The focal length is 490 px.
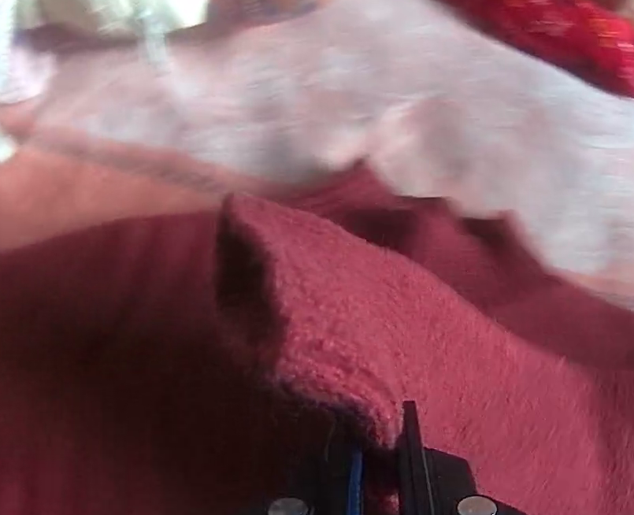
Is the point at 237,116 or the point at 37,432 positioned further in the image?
the point at 237,116

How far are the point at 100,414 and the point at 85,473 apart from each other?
0.098 feet

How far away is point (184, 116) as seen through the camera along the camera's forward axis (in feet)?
1.159

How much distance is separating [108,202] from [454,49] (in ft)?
1.185

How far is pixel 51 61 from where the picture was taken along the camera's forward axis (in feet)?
1.305

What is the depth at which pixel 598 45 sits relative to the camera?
44.5cm

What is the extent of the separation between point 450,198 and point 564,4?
363 mm

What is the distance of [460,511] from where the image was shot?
71 millimetres

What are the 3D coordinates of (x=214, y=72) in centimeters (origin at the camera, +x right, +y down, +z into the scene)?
(-9.1, -16.0, 39.2)

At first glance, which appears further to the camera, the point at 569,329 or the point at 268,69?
the point at 268,69

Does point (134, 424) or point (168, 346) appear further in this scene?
point (168, 346)

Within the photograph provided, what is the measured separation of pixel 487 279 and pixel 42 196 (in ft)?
0.990

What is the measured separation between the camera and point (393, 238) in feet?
0.895

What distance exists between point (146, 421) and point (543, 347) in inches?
8.26

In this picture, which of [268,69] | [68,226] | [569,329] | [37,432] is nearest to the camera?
[37,432]

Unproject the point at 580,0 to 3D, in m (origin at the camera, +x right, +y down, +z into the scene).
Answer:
(0.313, -0.328, 0.475)

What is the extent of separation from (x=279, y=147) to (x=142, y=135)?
0.105m

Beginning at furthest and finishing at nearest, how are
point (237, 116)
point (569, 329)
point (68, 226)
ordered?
point (237, 116)
point (68, 226)
point (569, 329)

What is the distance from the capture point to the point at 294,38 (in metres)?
0.439

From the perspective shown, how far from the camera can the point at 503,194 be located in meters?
0.333

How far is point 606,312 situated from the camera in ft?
0.854

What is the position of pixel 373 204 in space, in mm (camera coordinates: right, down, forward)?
(34, -32, 294)

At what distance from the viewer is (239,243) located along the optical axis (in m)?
0.150
